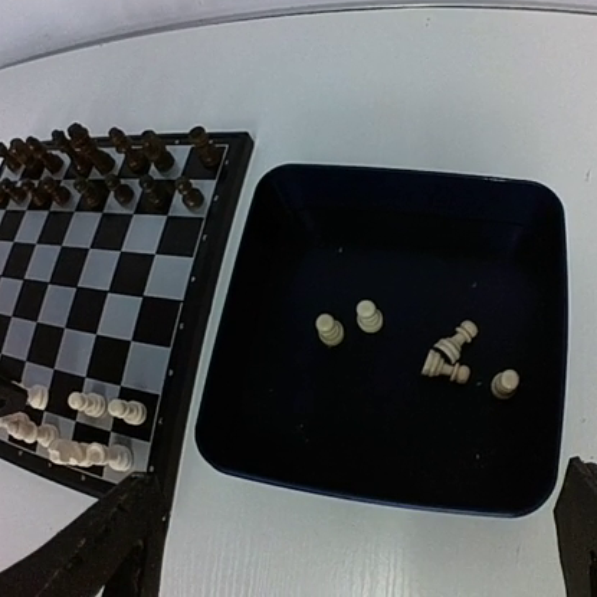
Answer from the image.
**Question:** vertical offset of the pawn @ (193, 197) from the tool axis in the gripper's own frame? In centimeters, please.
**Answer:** down: 2.8 centimeters

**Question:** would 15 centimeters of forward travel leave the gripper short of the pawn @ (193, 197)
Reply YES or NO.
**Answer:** YES

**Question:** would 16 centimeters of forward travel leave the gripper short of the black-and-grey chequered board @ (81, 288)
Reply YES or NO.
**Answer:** YES

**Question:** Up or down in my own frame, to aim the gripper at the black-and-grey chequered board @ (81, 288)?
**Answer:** down

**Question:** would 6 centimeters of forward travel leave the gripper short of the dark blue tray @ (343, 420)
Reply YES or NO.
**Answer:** YES

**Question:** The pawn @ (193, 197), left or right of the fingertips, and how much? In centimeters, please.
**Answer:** left: 11.9 centimeters

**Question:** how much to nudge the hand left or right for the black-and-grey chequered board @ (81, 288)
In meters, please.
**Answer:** left: 0.207 meters

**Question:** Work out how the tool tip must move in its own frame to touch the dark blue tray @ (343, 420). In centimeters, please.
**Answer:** left: 1.0 centimeters, down: 12.7 centimeters, forward: 14.9 centimeters

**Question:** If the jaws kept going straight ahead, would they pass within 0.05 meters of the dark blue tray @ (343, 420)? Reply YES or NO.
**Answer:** NO

